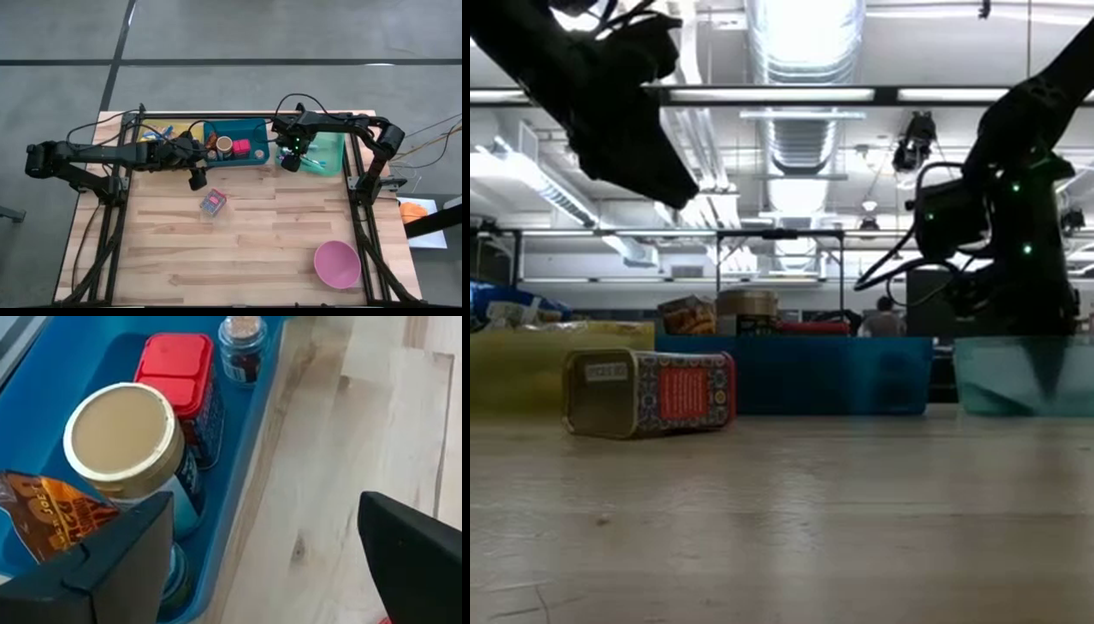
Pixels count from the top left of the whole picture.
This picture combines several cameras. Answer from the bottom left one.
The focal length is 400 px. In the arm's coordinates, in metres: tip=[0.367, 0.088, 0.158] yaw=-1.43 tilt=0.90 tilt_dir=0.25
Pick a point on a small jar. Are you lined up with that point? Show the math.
Small jar: at (241, 341)
Spot straight below the gripper: (283, 606)
Offset right in the picture ≈ -0.019 m
Offset up in the picture ≈ 0.177 m
Picture right, in the arm's axes = (cos(yaw), sin(yaw)) = (cos(-1.43), sin(-1.43)) = (0.140, -0.990)
Picture up, in the arm's axes = (-sin(yaw), cos(yaw)) = (0.990, 0.140)
Move = offset right × picture right + offset up × picture up = -0.019 × (0.140, -0.990) + 0.177 × (0.990, 0.140) = (0.173, 0.044) m
Target = tip + move = (0.367, 0.088) + (0.173, 0.044) = (0.540, 0.132) m
Length of the move = √(0.173² + 0.044²) = 0.179 m
Lined up (within 0.02 m)? 0.179 ≥ 0.02, so no
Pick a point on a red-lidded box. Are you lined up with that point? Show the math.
Red-lidded box: at (176, 371)
Spot straight below the gripper: (283, 606)
Offset right in the picture ≈ -0.058 m
Offset up in the picture ≈ 0.129 m
Picture right, in the arm's axes = (cos(yaw), sin(yaw)) = (cos(-1.43), sin(-1.43)) = (0.140, -0.990)
Picture up, in the arm's axes = (-sin(yaw), cos(yaw)) = (0.990, 0.140)
Move = offset right × picture right + offset up × picture up = -0.058 × (0.140, -0.990) + 0.129 × (0.990, 0.140) = (0.120, 0.075) m
Target = tip + move = (0.367, 0.088) + (0.120, 0.075) = (0.487, 0.163) m
Length of the move = √(0.120² + 0.075²) = 0.142 m
Lined up (within 0.02 m)? 0.142 ≥ 0.02, so no
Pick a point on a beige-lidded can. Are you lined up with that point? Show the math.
Beige-lidded can: at (121, 439)
Spot straight below the gripper: (283, 606)
Offset right in the picture ≈ -0.077 m
Offset up in the picture ≈ 0.065 m
Picture right, in the arm's axes = (cos(yaw), sin(yaw)) = (cos(-1.43), sin(-1.43)) = (0.140, -0.990)
Picture up, in the arm's axes = (-sin(yaw), cos(yaw)) = (0.990, 0.140)
Move = offset right × picture right + offset up × picture up = -0.077 × (0.140, -0.990) + 0.065 × (0.990, 0.140) = (0.054, 0.085) m
Target = tip + move = (0.367, 0.088) + (0.054, 0.085) = (0.421, 0.173) m
Length of the move = √(0.054² + 0.085²) = 0.101 m
Lined up (within 0.02 m)? 0.101 ≥ 0.02, so no
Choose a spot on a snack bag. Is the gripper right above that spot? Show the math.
Snack bag: at (45, 508)
Spot straight below the gripper: (283, 606)
Offset right in the picture ≈ -0.118 m
Offset up in the picture ≈ 0.035 m
Picture right, in the arm's axes = (cos(yaw), sin(yaw)) = (cos(-1.43), sin(-1.43)) = (0.140, -0.990)
Picture up, in the arm's axes = (-sin(yaw), cos(yaw)) = (0.990, 0.140)
Move = offset right × picture right + offset up × picture up = -0.118 × (0.140, -0.990) + 0.035 × (0.990, 0.140) = (0.018, 0.122) m
Target = tip + move = (0.367, 0.088) + (0.018, 0.122) = (0.385, 0.210) m
Length of the move = √(0.018² + 0.122²) = 0.123 m
Lined up (within 0.02 m)? 0.123 ≥ 0.02, so no
